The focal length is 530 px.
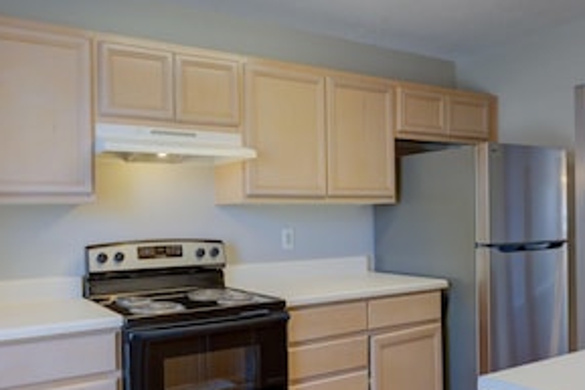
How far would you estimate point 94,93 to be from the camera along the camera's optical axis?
86.4 inches

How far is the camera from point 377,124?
3226 millimetres

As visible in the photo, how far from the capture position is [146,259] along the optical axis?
99.4 inches

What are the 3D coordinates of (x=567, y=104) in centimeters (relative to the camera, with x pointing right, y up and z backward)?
(166, 55, -362)

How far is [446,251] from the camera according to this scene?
3161 millimetres

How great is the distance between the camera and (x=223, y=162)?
2.76 metres

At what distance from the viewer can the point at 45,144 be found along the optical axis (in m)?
2.06

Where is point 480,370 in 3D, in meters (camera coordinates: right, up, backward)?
(0.97, -0.94, -2.97)

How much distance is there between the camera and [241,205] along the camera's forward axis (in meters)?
2.94

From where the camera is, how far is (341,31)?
3.45 meters

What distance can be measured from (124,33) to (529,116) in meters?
2.68

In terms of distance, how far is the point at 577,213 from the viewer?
372cm

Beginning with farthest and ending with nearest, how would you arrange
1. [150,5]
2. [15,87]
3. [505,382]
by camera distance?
[150,5] → [15,87] → [505,382]

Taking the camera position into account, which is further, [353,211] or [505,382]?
[353,211]

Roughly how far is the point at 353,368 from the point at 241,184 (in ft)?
3.52

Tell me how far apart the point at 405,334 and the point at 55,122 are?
2.05 meters

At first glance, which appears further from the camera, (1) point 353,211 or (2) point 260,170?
(1) point 353,211

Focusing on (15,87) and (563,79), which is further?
(563,79)

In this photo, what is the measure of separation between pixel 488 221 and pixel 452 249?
26 centimetres

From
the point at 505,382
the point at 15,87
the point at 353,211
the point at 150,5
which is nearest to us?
the point at 505,382

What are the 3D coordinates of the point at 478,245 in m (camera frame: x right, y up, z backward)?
(0.96, -0.28, -3.00)

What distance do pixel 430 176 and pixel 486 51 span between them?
131cm

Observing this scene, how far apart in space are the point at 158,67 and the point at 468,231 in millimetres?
1842
